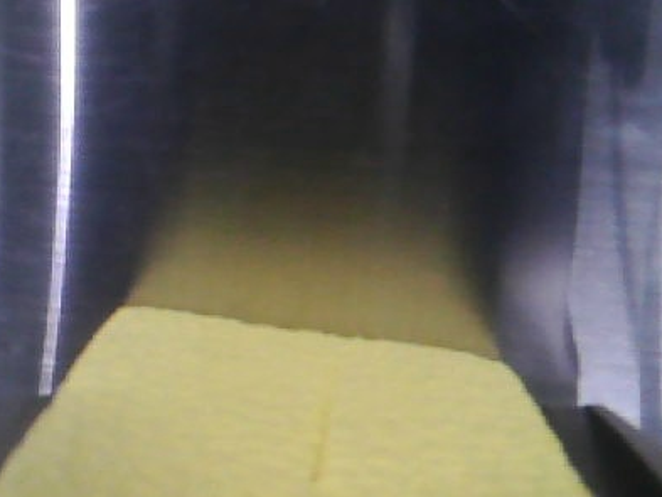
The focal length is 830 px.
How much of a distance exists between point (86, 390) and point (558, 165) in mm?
71

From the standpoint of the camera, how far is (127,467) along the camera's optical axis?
0.243ft

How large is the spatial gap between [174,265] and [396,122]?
0.127 feet

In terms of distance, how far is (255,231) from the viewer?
12.2cm

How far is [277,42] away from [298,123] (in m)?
0.012

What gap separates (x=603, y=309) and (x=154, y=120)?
0.232 feet

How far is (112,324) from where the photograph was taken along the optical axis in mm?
113

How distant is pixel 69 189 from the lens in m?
0.120

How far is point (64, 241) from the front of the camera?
12.2 centimetres

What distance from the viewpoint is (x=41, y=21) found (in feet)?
0.373

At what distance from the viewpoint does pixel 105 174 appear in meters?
0.119

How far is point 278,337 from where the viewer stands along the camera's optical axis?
0.118 m

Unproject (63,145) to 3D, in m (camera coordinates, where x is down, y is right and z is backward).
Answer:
(-0.015, -0.038, -0.118)

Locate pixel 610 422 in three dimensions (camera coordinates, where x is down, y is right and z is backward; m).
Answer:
(0.022, 0.035, -0.110)

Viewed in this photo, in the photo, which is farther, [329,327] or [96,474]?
[329,327]

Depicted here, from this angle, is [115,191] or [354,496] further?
[115,191]

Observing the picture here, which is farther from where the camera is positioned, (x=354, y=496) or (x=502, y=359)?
(x=502, y=359)

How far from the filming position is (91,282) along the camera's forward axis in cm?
12.3

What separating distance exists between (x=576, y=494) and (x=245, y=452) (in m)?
0.031

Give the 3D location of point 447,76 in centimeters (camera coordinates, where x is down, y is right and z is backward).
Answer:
(-2.4, 1.6, -11.7)

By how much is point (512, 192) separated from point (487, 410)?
3.7 centimetres
